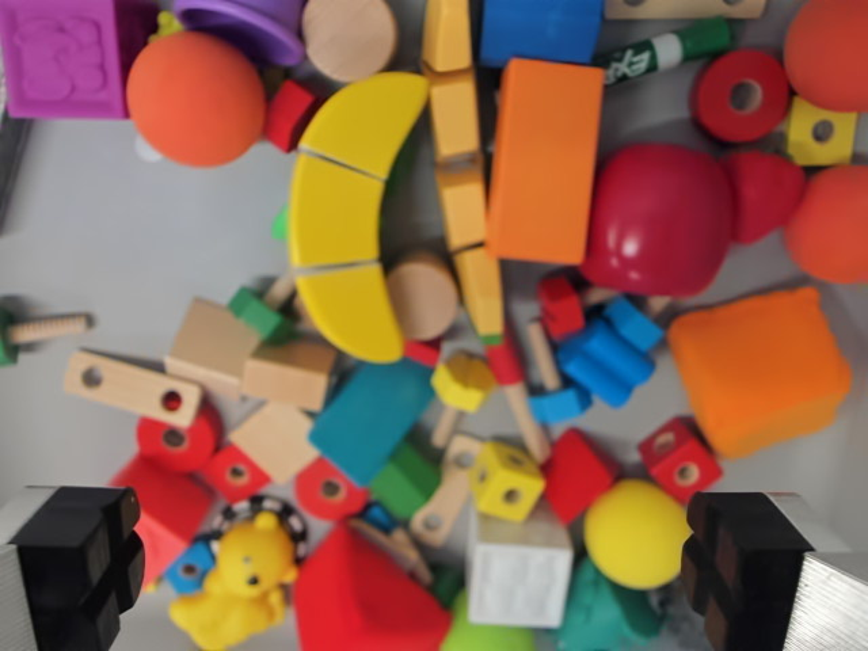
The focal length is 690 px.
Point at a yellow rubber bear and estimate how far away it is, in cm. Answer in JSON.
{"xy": [239, 604], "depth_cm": 43.7}
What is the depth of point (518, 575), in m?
0.41
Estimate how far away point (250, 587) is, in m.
0.42
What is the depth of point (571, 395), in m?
0.39
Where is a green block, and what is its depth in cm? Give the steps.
Location: (408, 480)
Opposite edges: (385, 506), (425, 458)
Size in pixels = sqrt((425 - 385)^2 + (506 - 458)^2) = 62 px
Actual size: about 3.7 cm
Distance = focal length * actual size / size in pixels = 690 * 3.7 / 62 = 41.2 cm
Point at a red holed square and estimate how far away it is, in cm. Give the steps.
Location: (676, 455)
Opposite edges: (654, 479), (704, 442)
Size in pixels = sqrt((704 - 654)^2 + (479 - 442)^2) = 62 px
Actual size: about 3.6 cm
Distance = focal length * actual size / size in pixels = 690 * 3.6 / 62 = 40.1 cm
